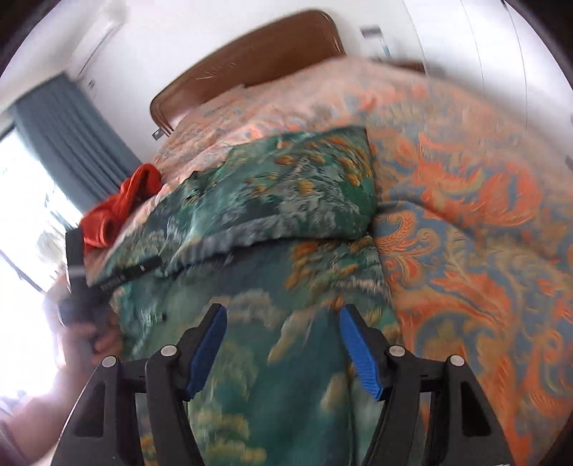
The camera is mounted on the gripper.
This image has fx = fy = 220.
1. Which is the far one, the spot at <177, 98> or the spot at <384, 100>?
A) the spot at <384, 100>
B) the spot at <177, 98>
B)
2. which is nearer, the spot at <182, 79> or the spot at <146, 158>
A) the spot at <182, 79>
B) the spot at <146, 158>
A)
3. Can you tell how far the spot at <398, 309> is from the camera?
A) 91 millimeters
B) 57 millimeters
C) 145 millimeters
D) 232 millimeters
C)
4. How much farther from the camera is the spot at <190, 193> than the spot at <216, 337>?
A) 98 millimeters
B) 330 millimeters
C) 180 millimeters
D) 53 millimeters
B)
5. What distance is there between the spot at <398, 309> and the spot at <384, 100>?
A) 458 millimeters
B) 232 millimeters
A)
